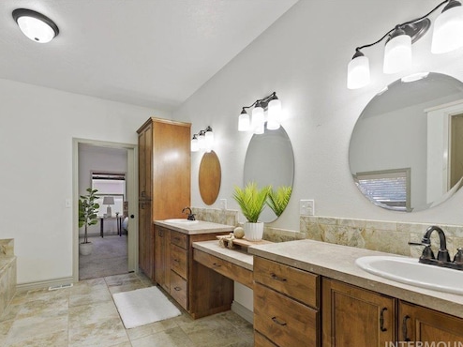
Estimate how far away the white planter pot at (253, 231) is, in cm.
192.0
